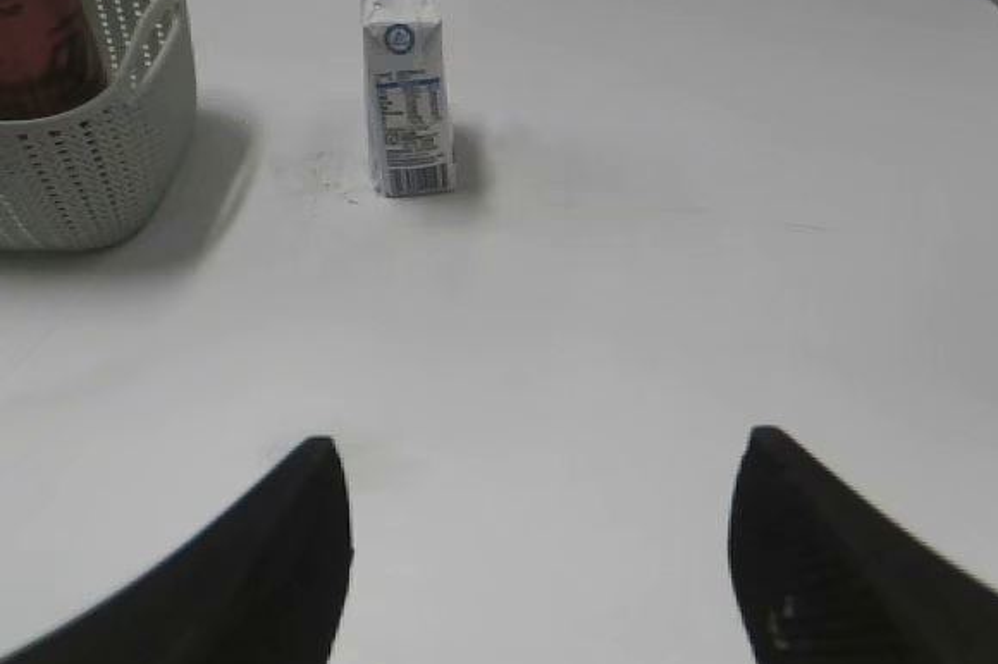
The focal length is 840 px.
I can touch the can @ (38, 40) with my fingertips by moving twenty-one centimetres to the left, three centimetres up and twenty-nine centimetres forward.
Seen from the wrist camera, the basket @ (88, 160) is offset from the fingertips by twenty centimetres to the left.
